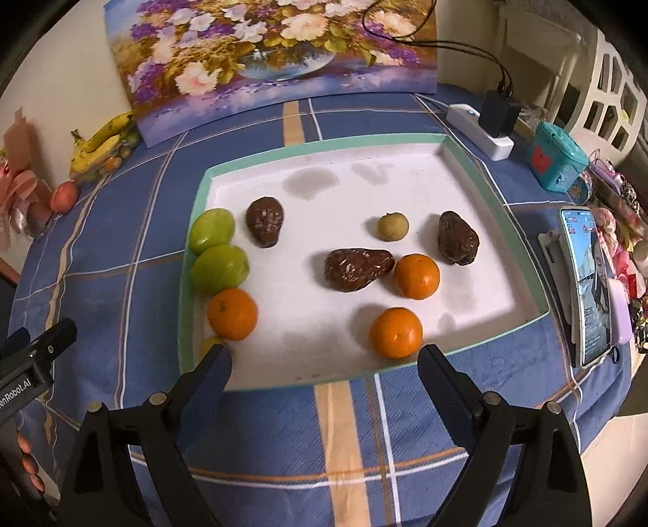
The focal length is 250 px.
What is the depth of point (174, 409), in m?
0.062
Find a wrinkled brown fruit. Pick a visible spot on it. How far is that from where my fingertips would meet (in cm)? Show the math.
Where the fingertips would meet: pixel (324, 347), depth ≈ 12.9 cm
Wrinkled brown fruit: pixel (349, 269), depth ≈ 17.3 cm
Forward = object depth − fingertip depth = 17.3 − 12.9 = 4.4 cm
Right of the fingertips ≈ 1.8 cm
Down from the fingertips ≈ -4.3 cm
Straight-line distance = √(forward² + right² + down²) = √(4.4² + 1.8² + (-4.3)²) = 6.4 cm
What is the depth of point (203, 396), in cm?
7.6
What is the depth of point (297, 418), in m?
0.158
